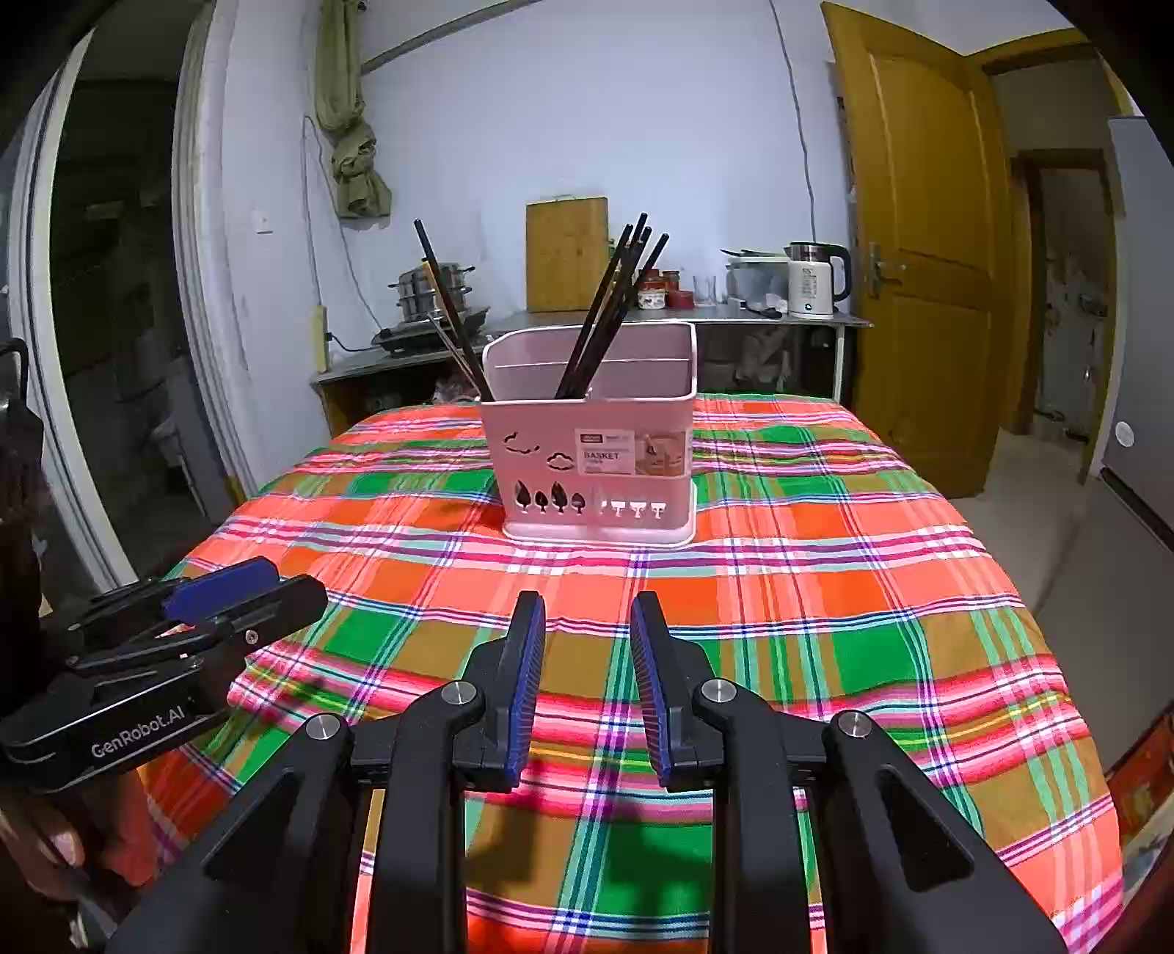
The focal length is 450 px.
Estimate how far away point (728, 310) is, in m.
1.352
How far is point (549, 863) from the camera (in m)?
0.132
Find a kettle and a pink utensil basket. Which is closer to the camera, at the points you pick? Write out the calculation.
Kettle: pixel (808, 273), depth ≈ 108.4 cm
Pink utensil basket: pixel (601, 468), depth ≈ 29.8 cm
Compare the depths: 29.8 < 108.4
Answer: pink utensil basket
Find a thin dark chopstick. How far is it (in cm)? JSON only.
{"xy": [467, 349], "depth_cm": 26.6}
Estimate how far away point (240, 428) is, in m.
1.090
